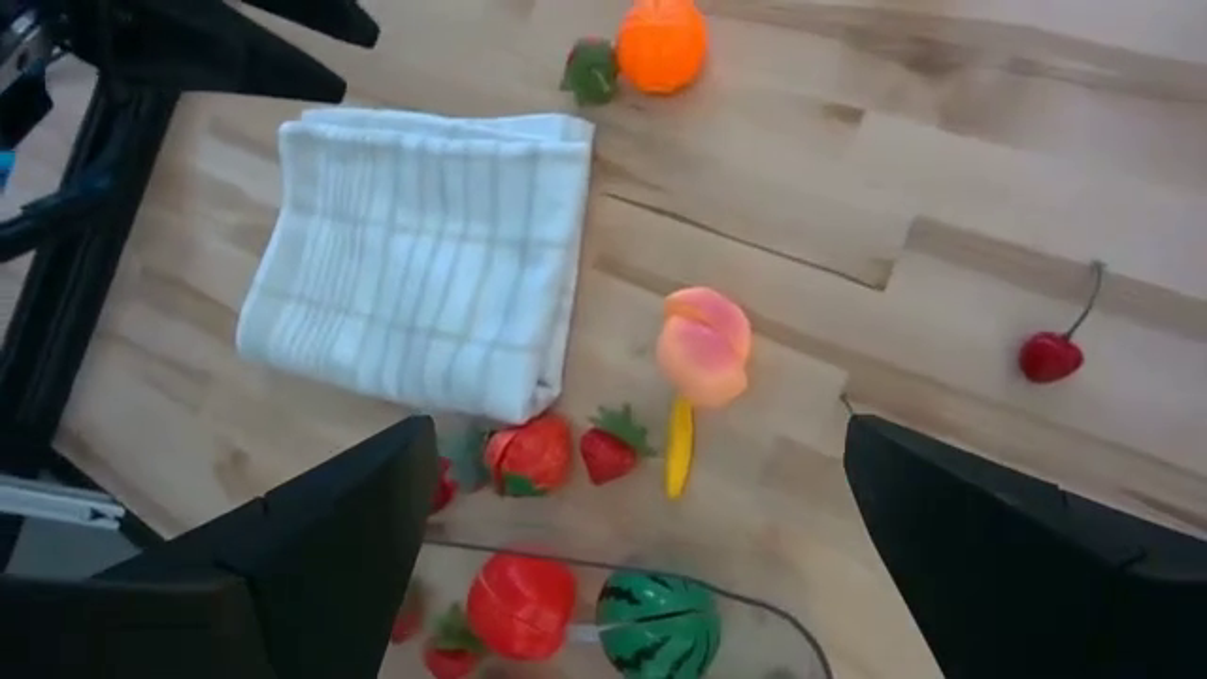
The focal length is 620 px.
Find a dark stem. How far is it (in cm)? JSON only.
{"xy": [1096, 264], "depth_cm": 28.4}
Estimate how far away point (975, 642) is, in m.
0.078
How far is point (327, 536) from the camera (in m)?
0.069
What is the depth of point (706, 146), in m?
0.353
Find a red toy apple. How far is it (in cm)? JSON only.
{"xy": [1049, 355], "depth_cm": 27.2}
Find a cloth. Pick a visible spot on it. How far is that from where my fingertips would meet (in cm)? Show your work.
Where the fingertips would meet: pixel (660, 440), depth ~ 10.9 cm
Cloth: pixel (408, 304), depth ~ 38.3 cm
Forward = object depth - fingertip depth = 38.3 - 10.9 = 27.4 cm
Right of the fingertips ~ -13.0 cm
Down from the fingertips ~ -3.8 cm
Total distance = sqrt(forward**2 + right**2 + down**2) = sqrt(27.4**2 + (-13.0)**2 + (-3.8)**2) = 30.6 cm
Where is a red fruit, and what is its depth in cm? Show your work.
Pixel: (525, 455)
Opposite edges: (490, 472), (571, 445)
Size in pixels = sqrt((571 - 490)**2 + (472 - 445)**2) = 85 px
Physical size ~ 4.7 cm
Distance = focal length * physical size / size in pixels = 620 * 4.7 / 85 = 34.3 cm
